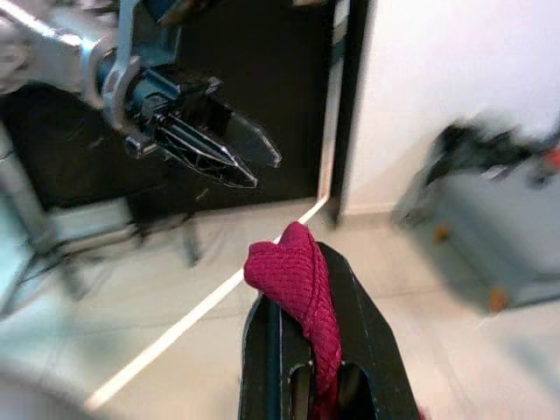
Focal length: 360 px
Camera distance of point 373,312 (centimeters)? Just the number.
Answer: 7.2
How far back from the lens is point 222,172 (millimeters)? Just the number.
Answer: 227
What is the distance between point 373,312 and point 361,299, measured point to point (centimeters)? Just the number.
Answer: 0.3
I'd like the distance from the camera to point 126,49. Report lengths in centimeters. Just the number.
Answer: 22.8
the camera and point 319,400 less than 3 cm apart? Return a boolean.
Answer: false
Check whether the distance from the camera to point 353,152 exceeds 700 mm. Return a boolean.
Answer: true
